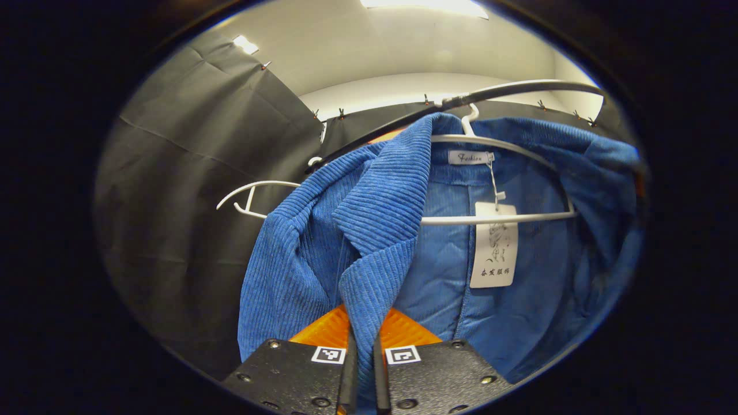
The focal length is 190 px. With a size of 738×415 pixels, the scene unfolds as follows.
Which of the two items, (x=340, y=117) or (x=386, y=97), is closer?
(x=340, y=117)

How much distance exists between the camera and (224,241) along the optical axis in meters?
0.48

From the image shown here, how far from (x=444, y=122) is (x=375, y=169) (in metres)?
0.11

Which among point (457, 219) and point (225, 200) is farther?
point (225, 200)

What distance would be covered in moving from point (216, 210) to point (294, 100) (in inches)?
31.40

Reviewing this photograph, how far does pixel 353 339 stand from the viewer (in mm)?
84

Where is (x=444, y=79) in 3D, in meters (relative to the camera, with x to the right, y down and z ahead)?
(0.854, -1.649, 1.445)

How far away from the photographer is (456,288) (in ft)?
0.48

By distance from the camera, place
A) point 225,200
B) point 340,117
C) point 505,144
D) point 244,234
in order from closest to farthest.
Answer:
1. point 505,144
2. point 225,200
3. point 244,234
4. point 340,117

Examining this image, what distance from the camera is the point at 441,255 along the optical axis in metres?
0.16

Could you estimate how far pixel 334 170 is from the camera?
160mm

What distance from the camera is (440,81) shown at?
1.45 m

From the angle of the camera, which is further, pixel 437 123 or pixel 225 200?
pixel 225 200

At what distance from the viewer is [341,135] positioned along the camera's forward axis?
40.86 inches

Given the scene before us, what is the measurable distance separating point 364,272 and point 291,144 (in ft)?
3.09

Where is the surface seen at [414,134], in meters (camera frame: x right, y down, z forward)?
(0.038, -0.071, 0.139)

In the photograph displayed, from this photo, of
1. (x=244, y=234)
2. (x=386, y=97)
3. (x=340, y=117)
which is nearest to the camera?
(x=244, y=234)

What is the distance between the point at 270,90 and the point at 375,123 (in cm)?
62.0

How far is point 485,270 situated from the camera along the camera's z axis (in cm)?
14.3

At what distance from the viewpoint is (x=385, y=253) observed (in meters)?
0.10

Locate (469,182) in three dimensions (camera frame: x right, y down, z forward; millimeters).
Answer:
(103, -31, 166)

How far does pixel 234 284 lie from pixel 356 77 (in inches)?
100.88

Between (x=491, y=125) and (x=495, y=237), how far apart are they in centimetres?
13.5
